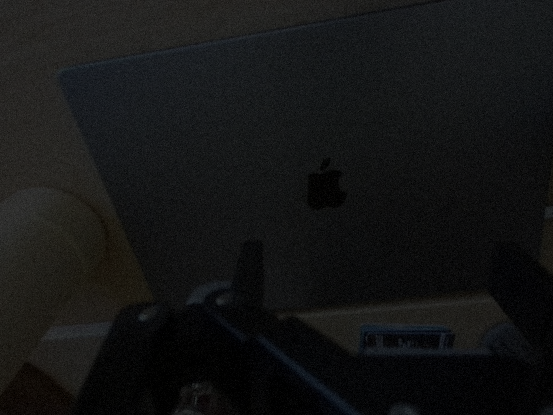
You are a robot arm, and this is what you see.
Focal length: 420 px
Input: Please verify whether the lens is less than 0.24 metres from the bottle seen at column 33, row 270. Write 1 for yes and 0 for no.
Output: 0
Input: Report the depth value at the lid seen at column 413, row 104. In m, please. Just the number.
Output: 0.303
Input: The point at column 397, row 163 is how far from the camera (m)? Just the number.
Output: 0.327
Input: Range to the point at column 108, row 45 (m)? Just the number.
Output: 0.303
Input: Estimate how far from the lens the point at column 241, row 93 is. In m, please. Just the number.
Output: 0.308
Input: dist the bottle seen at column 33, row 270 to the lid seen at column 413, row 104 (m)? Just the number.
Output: 0.292
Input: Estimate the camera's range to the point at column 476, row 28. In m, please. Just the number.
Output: 0.274
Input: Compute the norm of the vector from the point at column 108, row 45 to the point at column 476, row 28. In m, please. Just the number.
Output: 0.251
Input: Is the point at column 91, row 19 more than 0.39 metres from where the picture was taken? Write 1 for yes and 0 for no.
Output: 0
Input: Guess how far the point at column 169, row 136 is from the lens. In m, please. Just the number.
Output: 0.329
